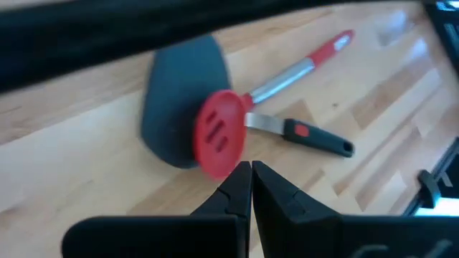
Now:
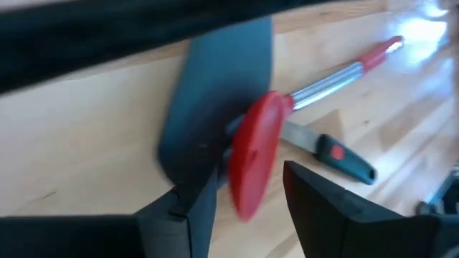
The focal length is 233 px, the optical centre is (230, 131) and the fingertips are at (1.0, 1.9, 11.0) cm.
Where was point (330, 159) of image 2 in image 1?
[299, 137]
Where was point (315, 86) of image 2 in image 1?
[271, 83]
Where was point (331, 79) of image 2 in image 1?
[284, 75]
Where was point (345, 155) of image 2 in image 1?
[310, 132]
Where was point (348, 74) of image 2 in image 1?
[299, 69]
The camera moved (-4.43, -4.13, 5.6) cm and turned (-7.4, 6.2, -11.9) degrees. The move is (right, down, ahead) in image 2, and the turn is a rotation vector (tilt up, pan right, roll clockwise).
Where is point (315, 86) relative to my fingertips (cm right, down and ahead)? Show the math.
In image 1: (271, 83)
Lens distortion: small
With the camera's turn undone = (271, 83) rotated by (7.4, -6.2, 11.9) degrees = (259, 59)
Shift in x = 259 - 315 = -56 px
Pixels from centre = 259 - 230 = 29 px
Depth = (focal length · move right - pixels from centre · move ahead) / shift = (233 · (-4.43) - 29 · 5.6) / (-56) = (-1032.19 - 162.4) / (-56) = -1194.59 / (-56) = 21.3 cm
Right of the camera = (x - centre x) · depth / focal length = (315 - 230) · 21.3 / 233 = 7.8 cm
Down from the camera = (y - centre y) · depth / focal length = (86 - 131) · 21.3 / 233 = -4.1 cm
Offset = (right, down, depth) - fingertips = (7.8, -4.1, 21.3) - (1.0, 1.9, 11.0) = (6.8, -6.0, 10.3) cm
Is that point where the fingertips would close? no
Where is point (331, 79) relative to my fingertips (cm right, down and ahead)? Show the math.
In image 1: (284, 75)
Lens distortion: small
With the camera's turn undone = (284, 75) rotated by (7.4, -6.2, 11.9) degrees = (273, 54)
Shift in x = 273 - 331 = -58 px
Pixels from centre = 273 - 230 = 43 px
Depth = (focal length · move right - pixels from centre · move ahead) / shift = (233 · (-4.43) - 43 · 5.6) / (-58) = (-1032.19 - 240.8) / (-58) = -1272.99 / (-58) = 21.9 cm
Right of the camera = (x - centre x) · depth / focal length = (331 - 230) · 21.9 / 233 = 9.5 cm
Down from the camera = (y - centre y) · depth / focal length = (79 - 131) · 21.9 / 233 = -4.9 cm
Offset = (right, down, depth) - fingertips = (9.5, -4.9, 21.9) - (1.0, 1.9, 11.0) = (8.5, -6.8, 10.9) cm
Is that point where the fingertips would close? no
